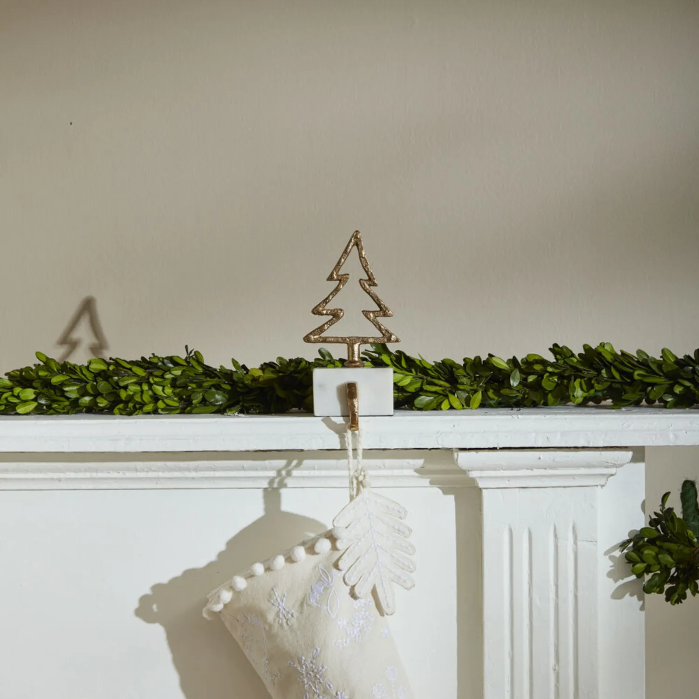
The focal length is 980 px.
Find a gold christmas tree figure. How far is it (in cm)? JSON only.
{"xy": [341, 313], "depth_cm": 104.6}
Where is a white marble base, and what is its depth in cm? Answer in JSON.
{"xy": [366, 390], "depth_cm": 101.2}
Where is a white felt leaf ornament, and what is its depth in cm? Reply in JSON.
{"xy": [374, 547], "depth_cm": 100.6}
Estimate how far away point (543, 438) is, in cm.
99.6
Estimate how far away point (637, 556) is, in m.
1.031
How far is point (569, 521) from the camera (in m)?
1.035
